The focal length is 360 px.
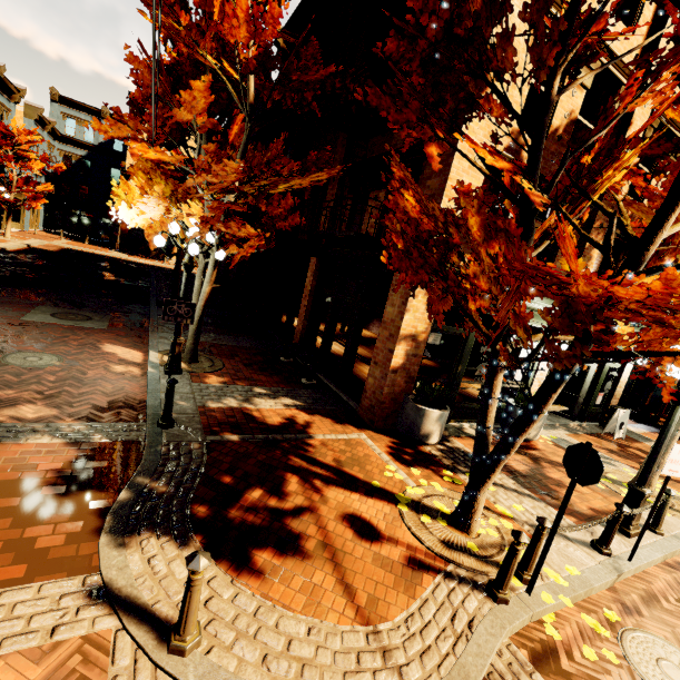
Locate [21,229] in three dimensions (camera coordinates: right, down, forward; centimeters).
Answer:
(-3014, -1040, 3386)

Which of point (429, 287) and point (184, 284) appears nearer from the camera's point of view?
point (429, 287)

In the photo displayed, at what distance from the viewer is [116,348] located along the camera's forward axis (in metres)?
9.59

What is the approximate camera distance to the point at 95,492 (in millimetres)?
4445

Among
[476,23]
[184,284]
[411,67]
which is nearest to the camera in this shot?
[476,23]

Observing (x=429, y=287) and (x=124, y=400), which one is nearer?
(x=429, y=287)

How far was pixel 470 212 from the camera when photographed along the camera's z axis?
4.24 meters

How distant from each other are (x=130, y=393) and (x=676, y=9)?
1082 cm

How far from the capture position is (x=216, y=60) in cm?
785

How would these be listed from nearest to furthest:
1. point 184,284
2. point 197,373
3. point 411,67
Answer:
point 411,67
point 184,284
point 197,373

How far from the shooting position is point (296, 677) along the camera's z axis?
294cm

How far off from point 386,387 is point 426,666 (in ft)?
16.7

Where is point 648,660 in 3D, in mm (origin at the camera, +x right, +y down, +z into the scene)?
(3462, 3603, 3941)

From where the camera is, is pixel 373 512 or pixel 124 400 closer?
pixel 373 512

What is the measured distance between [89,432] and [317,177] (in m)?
6.38

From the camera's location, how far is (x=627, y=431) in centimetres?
1342

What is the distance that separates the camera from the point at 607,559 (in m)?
5.35

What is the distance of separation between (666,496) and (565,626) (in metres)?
4.00

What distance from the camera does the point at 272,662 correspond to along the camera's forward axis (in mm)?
3004

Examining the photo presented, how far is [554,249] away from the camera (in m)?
9.60

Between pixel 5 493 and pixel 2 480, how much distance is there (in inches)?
11.2

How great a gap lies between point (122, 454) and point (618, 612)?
7127mm

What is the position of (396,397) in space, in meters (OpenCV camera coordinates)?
(1.31, 1.34, 8.17)
